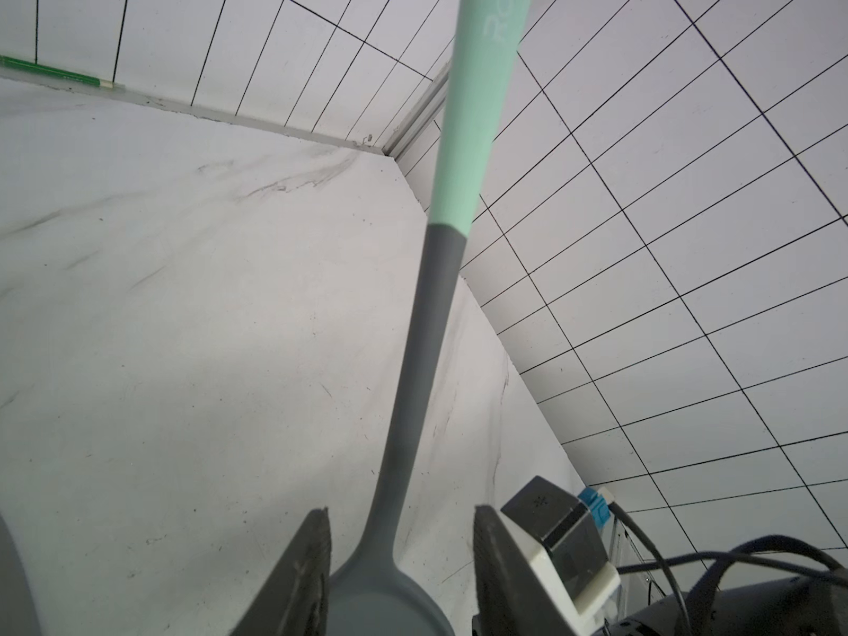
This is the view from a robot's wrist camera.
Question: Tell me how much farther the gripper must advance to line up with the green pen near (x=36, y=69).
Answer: 291 millimetres more.

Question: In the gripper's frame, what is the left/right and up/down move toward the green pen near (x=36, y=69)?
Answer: That's 301 millimetres to the left and 127 millimetres up.

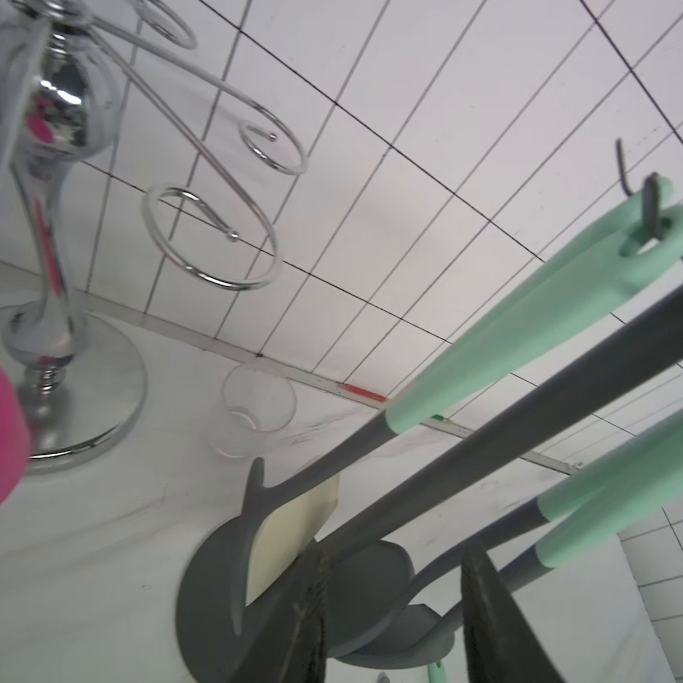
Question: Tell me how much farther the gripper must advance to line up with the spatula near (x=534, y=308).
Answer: 49 millimetres more.

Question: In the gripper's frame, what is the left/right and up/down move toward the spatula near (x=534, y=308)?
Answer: That's 45 millimetres to the right and 43 millimetres up.

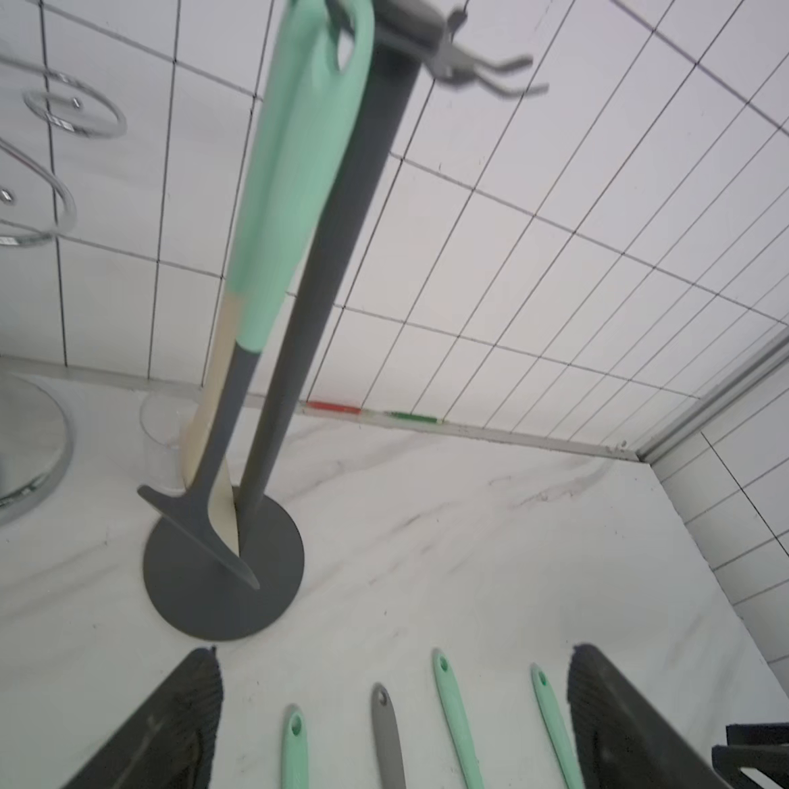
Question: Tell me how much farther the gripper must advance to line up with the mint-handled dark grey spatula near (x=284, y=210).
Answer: 108 millimetres more.

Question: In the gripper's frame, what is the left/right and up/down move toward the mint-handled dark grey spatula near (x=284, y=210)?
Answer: That's 36 millimetres to the left and 74 millimetres up.

